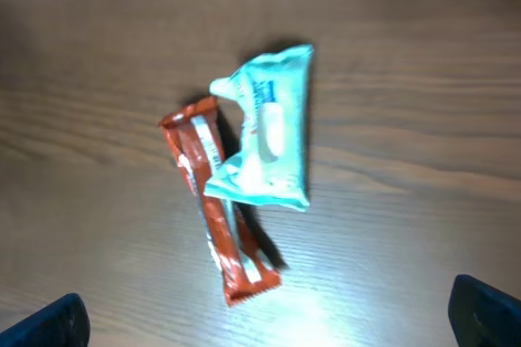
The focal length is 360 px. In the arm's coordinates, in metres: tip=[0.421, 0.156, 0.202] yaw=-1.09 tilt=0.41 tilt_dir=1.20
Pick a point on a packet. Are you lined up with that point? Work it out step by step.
Packet: pixel (250, 275)
Spot straight below the gripper: (329, 197)
Gap right in the picture: about -0.059 m
Gap up in the picture: about -0.064 m
Picture right, in the arm's axes = (cos(yaw), sin(yaw)) = (cos(-1.09), sin(-1.09)) = (0.462, -0.887)
Picture up, in the arm's axes = (-sin(yaw), cos(yaw)) = (0.887, 0.462)
Move = gap right * picture right + gap up * picture up = -0.059 * (0.462, -0.887) + (-0.064) * (0.887, 0.462) = (-0.084, 0.023) m
New position = tip + move = (0.421, 0.156) + (-0.084, 0.023) = (0.337, 0.179) m
Distance to move = sqrt((-0.084)^2 + 0.023^2) = 0.087 m
Lined up (within 0.02 m)? 0.087 >= 0.02, so no
